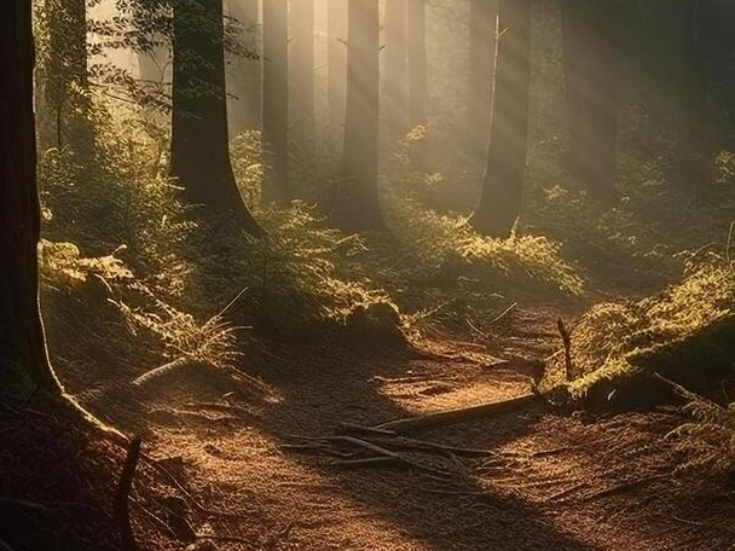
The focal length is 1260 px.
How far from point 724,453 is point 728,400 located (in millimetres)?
1472

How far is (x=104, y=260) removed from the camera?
1152 cm

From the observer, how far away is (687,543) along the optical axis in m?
7.22

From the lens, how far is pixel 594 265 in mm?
24594

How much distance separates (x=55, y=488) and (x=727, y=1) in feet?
135

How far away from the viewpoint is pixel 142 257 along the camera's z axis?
13.3 m

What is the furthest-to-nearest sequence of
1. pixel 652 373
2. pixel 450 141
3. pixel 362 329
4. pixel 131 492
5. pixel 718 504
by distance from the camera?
pixel 450 141 → pixel 362 329 → pixel 652 373 → pixel 718 504 → pixel 131 492

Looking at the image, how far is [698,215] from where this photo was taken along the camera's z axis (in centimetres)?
2984

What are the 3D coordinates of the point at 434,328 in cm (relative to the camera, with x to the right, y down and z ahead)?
(86, 67, 1606)

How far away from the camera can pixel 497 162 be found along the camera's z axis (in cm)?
2354

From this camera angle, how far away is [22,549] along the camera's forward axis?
5405 millimetres

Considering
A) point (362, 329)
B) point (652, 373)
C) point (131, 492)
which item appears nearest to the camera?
point (131, 492)

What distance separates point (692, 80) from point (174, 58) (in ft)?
68.0

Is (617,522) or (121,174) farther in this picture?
(121,174)

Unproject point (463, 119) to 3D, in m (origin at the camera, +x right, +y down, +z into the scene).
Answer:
(3.22, -5.24, 42.00)

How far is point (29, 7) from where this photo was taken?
6866 mm

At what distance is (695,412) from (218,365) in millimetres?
4367

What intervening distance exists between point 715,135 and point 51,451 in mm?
30375

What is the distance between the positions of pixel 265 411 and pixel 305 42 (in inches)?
1249

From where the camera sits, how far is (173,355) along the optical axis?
1114 centimetres

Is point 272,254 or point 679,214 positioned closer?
point 272,254

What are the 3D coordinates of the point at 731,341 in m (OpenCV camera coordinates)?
(2.90, 0.52, 9.97)

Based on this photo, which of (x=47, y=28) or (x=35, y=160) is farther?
(x=47, y=28)
